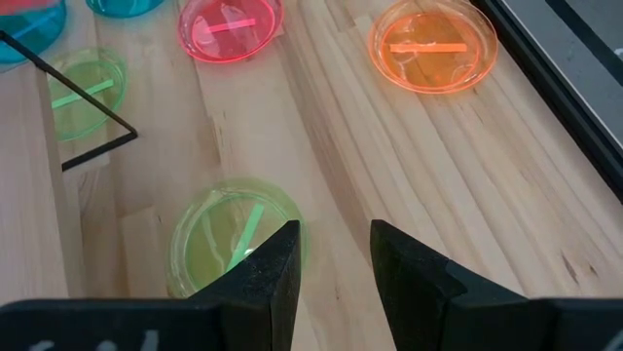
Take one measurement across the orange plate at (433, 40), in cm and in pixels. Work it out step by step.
Physical size ≈ 16.2 cm
Edges: (369, 46), (496, 46)
Apparent size = 496 - 369 = 127 px
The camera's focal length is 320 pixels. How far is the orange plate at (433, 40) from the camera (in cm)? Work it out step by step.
Depth = focal length * physical size / apparent size = 320 * 16.2 / 127 = 40.8 cm
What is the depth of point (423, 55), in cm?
41.2
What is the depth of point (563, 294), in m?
0.303
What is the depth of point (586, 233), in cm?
32.0
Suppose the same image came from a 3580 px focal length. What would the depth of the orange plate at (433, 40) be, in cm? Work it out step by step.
Depth = focal length * physical size / apparent size = 3580 * 16.2 / 127 = 456.7 cm
